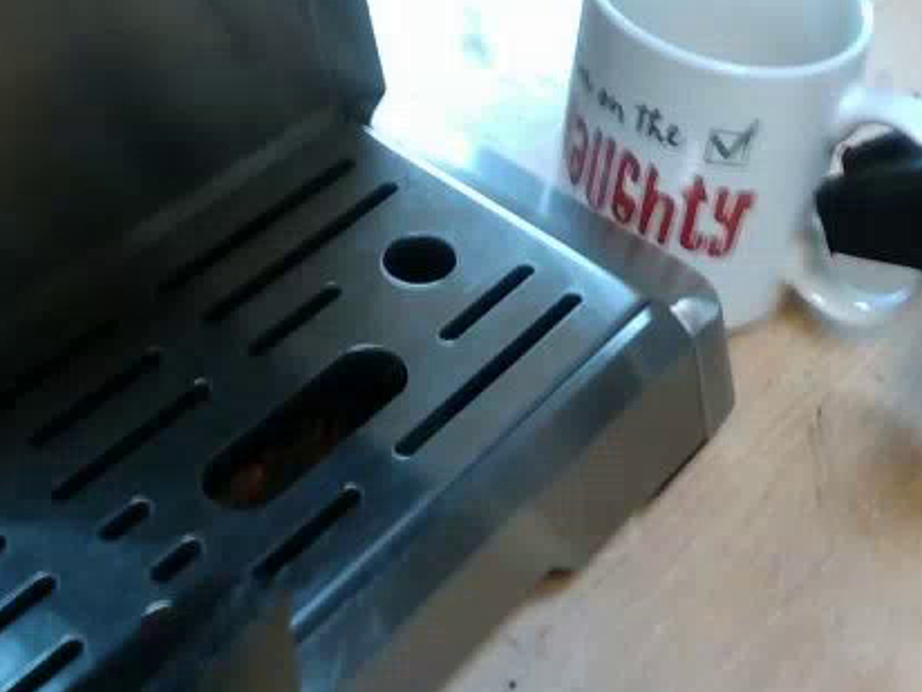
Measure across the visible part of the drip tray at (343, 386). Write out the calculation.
Physical size ≈ 13.1 cm
Edges: (59, 286), (435, 686)
Size in the image = √((435 − 59)² + (686 − 286)²) = 549 px
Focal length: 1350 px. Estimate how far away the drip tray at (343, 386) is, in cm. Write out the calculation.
Distance = focal length × physical size ÷ size in the image = 1350 × 13.1 ÷ 549 = 32.2 cm
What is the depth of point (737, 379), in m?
0.407
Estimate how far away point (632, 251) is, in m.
0.360
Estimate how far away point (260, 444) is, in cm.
30.8
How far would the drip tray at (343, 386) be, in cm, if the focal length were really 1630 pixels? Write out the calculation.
Distance = focal length × physical size ÷ size in the image = 1630 × 13.1 ÷ 549 = 38.9 cm
